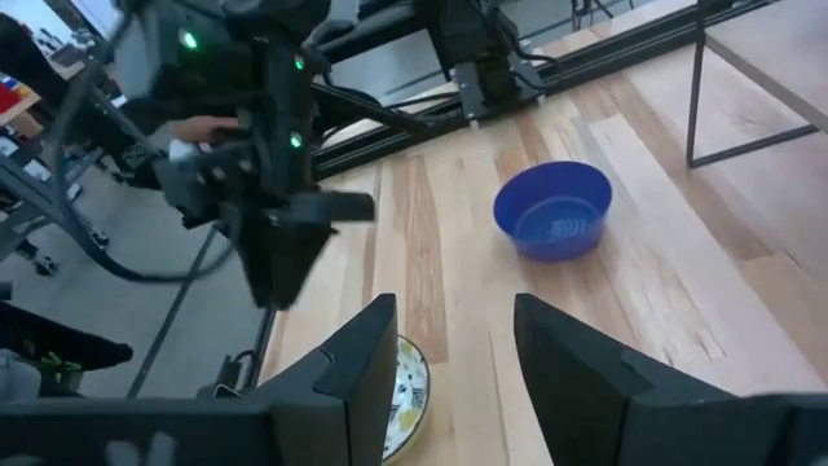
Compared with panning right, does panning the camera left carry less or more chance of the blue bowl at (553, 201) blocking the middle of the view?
less
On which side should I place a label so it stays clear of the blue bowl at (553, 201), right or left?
left
